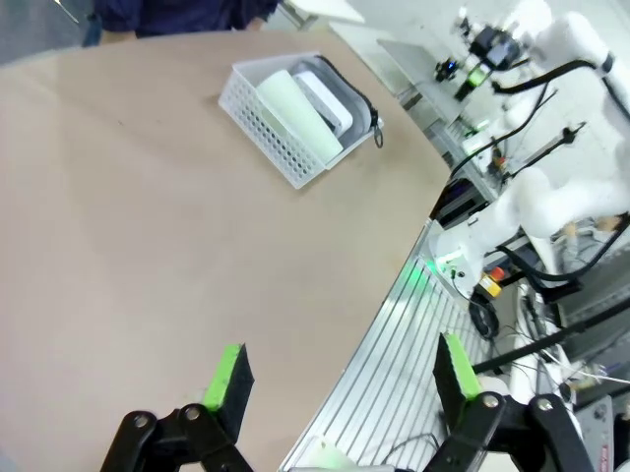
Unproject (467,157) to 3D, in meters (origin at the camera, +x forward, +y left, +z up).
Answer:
(2.094, -0.928, 0.617)

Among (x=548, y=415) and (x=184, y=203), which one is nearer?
(x=548, y=415)

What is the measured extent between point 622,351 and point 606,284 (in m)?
0.904

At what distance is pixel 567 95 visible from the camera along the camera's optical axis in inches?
107.87

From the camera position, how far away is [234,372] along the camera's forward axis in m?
0.115

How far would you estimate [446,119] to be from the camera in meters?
1.995

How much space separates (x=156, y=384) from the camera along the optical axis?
0.964 ft

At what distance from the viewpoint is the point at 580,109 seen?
9.025 feet

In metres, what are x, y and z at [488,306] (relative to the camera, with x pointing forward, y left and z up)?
(1.081, -0.551, -0.173)

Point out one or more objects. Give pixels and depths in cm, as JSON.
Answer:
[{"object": "basket", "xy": [264, 122], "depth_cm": 50.0}]

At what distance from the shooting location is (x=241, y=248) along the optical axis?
43.2 cm

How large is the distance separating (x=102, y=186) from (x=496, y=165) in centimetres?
273.1

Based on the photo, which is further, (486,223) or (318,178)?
(486,223)

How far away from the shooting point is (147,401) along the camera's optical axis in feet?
0.922

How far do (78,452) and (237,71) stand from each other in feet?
1.685

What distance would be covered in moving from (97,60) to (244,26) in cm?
40.1

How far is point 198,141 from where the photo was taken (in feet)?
1.521

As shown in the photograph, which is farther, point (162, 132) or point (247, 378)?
point (162, 132)
